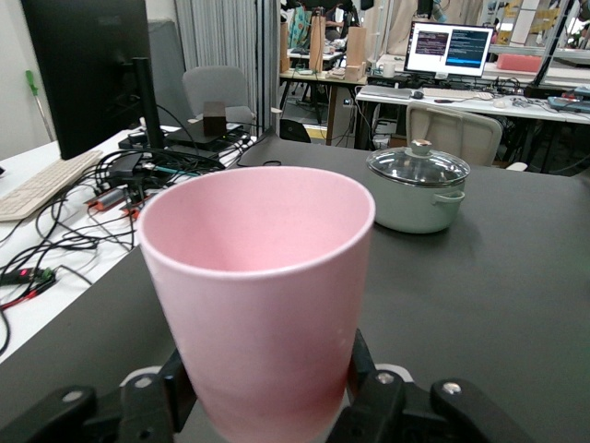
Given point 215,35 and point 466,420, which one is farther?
point 215,35

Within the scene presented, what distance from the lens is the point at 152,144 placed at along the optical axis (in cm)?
103.0

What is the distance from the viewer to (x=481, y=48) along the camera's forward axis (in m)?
2.350

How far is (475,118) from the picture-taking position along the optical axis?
4.652ft

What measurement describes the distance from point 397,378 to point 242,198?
3.19 inches

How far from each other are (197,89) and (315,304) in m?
2.385

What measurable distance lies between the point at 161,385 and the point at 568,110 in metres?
2.709

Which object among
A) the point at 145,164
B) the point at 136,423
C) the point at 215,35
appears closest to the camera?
the point at 136,423

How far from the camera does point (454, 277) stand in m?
0.718

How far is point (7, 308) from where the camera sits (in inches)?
23.82

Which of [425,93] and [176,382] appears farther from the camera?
[425,93]

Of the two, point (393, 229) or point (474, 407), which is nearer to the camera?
point (474, 407)

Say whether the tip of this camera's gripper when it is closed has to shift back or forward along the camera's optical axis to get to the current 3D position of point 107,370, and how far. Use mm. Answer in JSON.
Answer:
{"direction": "forward", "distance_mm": 342}

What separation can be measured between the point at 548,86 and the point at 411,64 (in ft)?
3.004

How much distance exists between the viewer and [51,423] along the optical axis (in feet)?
0.306

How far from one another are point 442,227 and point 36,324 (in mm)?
822

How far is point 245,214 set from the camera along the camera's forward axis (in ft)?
0.447

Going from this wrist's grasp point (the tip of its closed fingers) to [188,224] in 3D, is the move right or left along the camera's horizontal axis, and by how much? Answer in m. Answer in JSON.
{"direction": "left", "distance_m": 0.026}

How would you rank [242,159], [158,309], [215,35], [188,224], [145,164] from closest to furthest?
1. [188,224]
2. [158,309]
3. [145,164]
4. [242,159]
5. [215,35]

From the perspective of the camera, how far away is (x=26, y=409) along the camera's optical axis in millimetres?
455

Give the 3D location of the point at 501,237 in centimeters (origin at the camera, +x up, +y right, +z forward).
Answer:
(-2.9, 49.1, 85.3)

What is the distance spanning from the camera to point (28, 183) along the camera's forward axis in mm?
970

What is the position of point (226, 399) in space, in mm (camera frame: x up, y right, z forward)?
(-50, -20, 102)

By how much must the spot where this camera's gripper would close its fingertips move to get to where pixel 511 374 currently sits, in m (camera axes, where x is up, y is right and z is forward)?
(-0.160, 0.329, 0.364)

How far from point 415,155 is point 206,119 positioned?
2.429ft

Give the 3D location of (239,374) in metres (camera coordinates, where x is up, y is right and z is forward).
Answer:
(-0.038, -0.015, 0.092)

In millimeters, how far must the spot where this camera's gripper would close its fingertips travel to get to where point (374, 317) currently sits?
485
